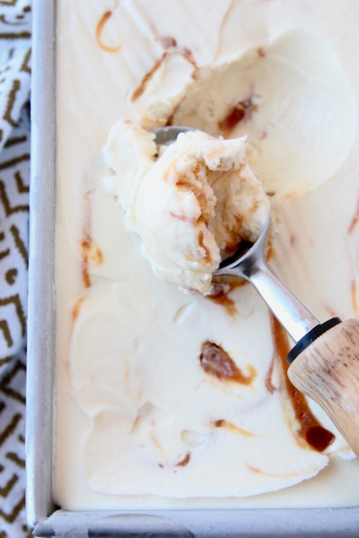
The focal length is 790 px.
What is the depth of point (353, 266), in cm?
36.9
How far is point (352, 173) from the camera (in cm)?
37.3
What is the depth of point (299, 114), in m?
0.409
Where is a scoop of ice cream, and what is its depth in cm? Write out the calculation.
Pixel: (186, 199)
Endpoints: (115, 125), (233, 249)
Span in the image = sqrt((233 - 115)**2 + (249 - 125)**2) = 171 px
Actual span ~ 7.6 cm
Depth = focal length * actual span / span in the image = 790 * 7.6 / 171 = 35.1 cm
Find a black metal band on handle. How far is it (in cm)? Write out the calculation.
Pixel: (311, 338)
Endpoints: (286, 358), (339, 317)
Span in the image = sqrt((339 - 286)**2 + (358 - 317)**2) = 67 px
Actual span ~ 2.7 cm
Depth = focal length * actual span / span in the image = 790 * 2.7 / 67 = 31.8 cm
